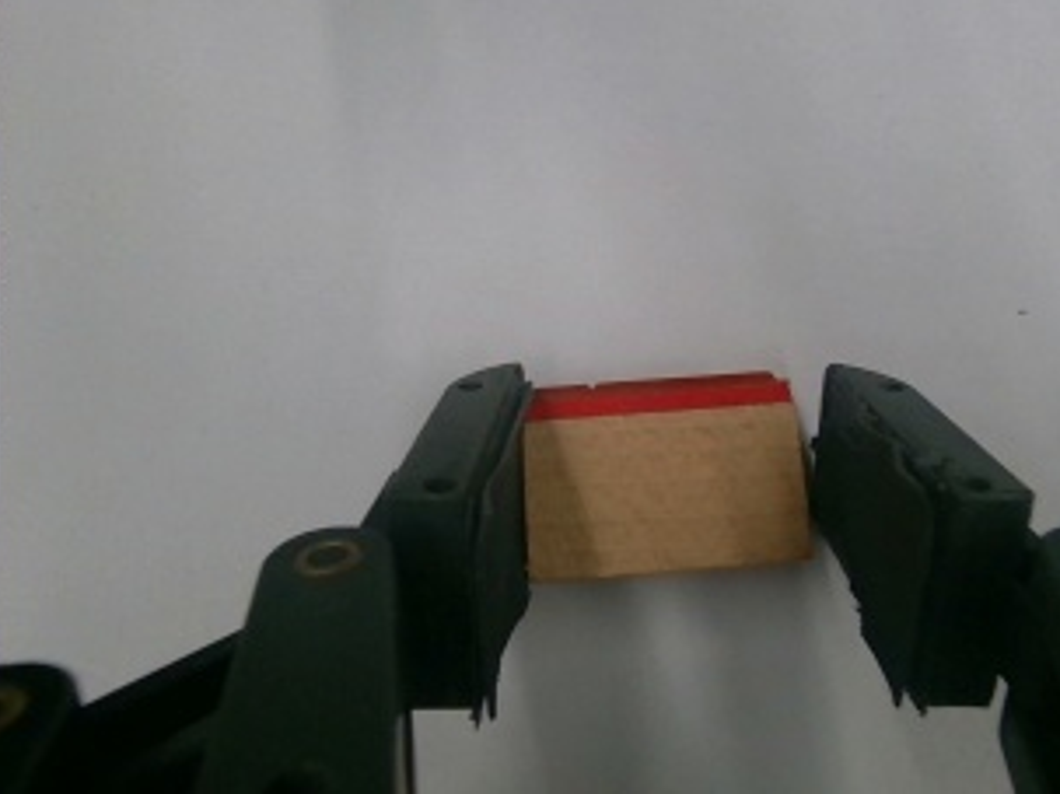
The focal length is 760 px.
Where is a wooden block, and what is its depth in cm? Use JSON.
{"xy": [662, 480], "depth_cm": 9.4}
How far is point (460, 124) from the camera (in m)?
0.12
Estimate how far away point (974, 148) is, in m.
0.12
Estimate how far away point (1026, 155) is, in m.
0.12
